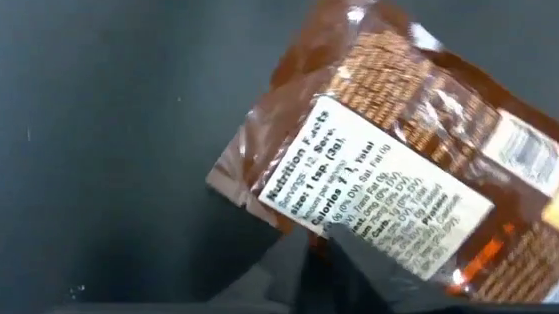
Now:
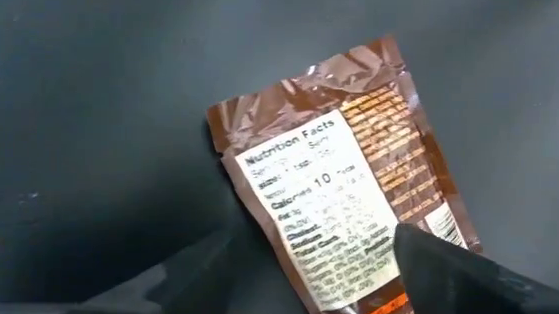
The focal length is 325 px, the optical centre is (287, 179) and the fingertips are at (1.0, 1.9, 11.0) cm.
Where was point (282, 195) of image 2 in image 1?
[317, 209]
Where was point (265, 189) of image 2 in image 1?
[299, 212]
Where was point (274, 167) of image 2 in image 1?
[296, 189]
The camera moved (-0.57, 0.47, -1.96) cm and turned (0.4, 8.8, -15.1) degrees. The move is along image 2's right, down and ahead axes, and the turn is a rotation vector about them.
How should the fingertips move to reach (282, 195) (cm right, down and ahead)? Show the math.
Same point in image 1: (317, 209)
Lens distortion: small
Corrected for the turn = (317, 209) rotated by (-0.4, -8.8, 15.1) degrees = (258, 211)
Parallax in x = 258 - 282 = -24 px
Pixels from centre = 258 - 287 = -29 px
Depth = (focal length × move right - pixels from centre × move ahead) / parallax = (325 × (-0.57) - (-29) × (-1.96)) / (-24) = (-185.25 - 56.84) / (-24) = -242.09 / (-24) = 10.1 cm
Right of the camera = (x - centre x) × depth / focal length = (282 - 287) × 10.1 / 325 = -0.2 cm
Down from the camera = (y - centre y) × depth / focal length = (195 - 179) × 10.1 / 325 = 0.5 cm
Offset = (right, down, depth) - fingertips = (-0.2, 0.5, 10.1) - (1.0, 1.9, 11.0) = (-1.2, -1.4, -0.9) cm
Between the fingers? maybe
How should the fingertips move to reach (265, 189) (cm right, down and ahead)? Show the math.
Same point in image 1: (299, 212)
Lens distortion: small
Corrected for the turn = (299, 212) rotated by (-0.4, -8.8, 15.1) degrees = (240, 210)
Parallax in x = 240 - 265 = -25 px
Pixels from centre = 240 - 287 = -47 px
Depth = (focal length × move right - pixels from centre × move ahead) / parallax = (325 × (-0.57) - (-47) × (-1.96)) / (-25) = (-185.25 - 92.12) / (-25) = -277.37 / (-25) = 11.1 cm
Right of the camera = (x - centre x) × depth / focal length = (265 - 287) × 11.1 / 325 = -0.8 cm
Down from the camera = (y - centre y) × depth / focal length = (189 - 179) × 11.1 / 325 = 0.3 cm
Offset = (right, down, depth) - fingertips = (-0.8, 0.3, 11.1) - (1.0, 1.9, 11.0) = (-1.8, -1.6, 0.1) cm
Between the fingers? maybe
